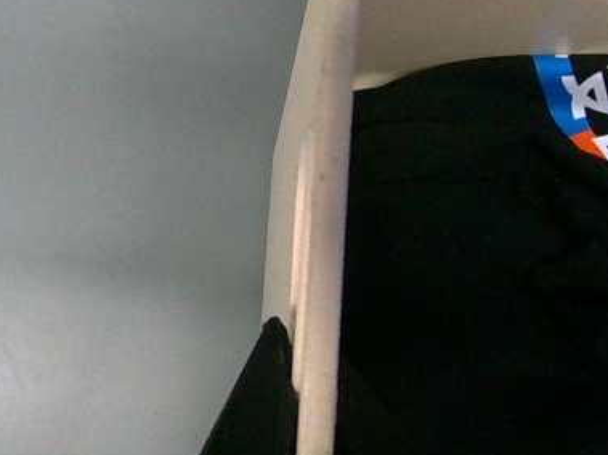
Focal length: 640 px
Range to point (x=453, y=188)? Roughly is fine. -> About 0.27 m.
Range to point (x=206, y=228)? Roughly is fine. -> About 0.29 m.
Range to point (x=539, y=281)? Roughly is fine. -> About 0.27 m.
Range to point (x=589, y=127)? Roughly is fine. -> About 0.28 m.
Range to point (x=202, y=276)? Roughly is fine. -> About 0.29 m.
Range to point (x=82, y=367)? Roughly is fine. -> About 0.28 m.
